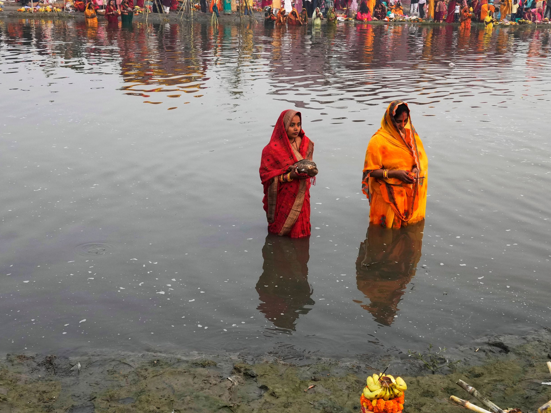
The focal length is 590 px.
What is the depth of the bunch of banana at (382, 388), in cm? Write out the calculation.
Edge pixels: (365, 386), (406, 387)
Physical size ≈ 26.3 cm
Size in the image = sqrt((406 - 365)^2 + (387 - 386)^2) = 41 px
Depth = focal length * physical size / size in the image = 590 * 26.3 / 41 = 378.5 cm
